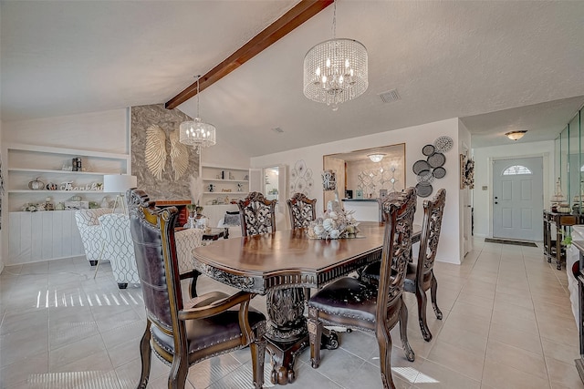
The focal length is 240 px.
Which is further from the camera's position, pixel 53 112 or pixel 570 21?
pixel 53 112

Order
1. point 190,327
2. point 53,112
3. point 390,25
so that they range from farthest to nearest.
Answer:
point 53,112
point 390,25
point 190,327

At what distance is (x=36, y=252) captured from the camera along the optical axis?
14.0 feet

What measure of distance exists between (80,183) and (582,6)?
7.72m

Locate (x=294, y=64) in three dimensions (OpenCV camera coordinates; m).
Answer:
(0.04, -2.04, 3.76)

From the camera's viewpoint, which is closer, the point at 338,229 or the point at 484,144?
the point at 338,229

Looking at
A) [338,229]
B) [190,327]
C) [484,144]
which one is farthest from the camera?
[484,144]

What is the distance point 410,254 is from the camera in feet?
5.39

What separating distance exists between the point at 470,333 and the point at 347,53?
2.75 metres

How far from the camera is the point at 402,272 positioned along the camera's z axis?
1.52 metres

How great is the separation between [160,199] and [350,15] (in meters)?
5.59

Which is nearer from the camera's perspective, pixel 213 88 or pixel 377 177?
pixel 213 88

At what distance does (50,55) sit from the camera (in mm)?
2578

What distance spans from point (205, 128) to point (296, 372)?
14.2 ft

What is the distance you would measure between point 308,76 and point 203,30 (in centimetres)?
150

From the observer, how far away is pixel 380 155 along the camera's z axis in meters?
5.79

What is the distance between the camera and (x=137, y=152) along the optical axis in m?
5.61

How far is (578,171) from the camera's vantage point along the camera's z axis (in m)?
3.83

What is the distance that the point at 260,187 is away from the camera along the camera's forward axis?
7.49 m

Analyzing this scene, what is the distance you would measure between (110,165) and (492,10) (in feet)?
22.4

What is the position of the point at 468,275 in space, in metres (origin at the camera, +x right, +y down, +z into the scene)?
(2.54, 1.17, 3.46)

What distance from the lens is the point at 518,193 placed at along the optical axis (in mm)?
5957

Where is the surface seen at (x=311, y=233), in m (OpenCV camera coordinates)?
(0.17, 0.34, 2.07)
